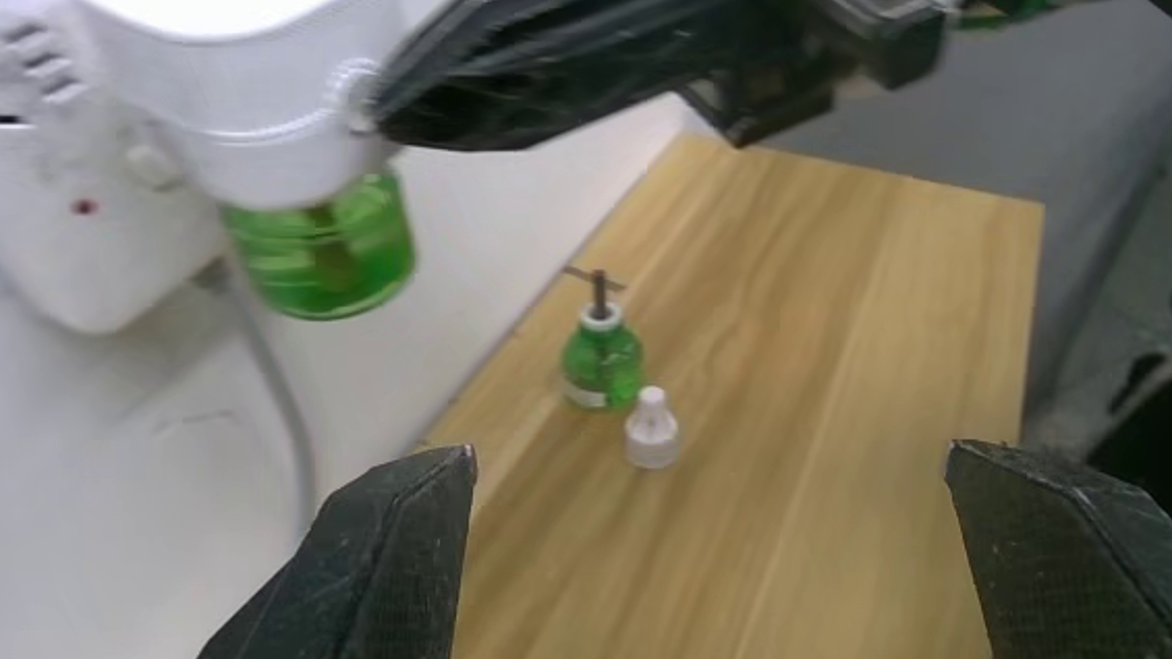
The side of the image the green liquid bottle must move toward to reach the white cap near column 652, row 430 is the right.
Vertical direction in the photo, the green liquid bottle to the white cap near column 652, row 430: down.
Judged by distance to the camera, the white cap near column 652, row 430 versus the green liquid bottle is farther.
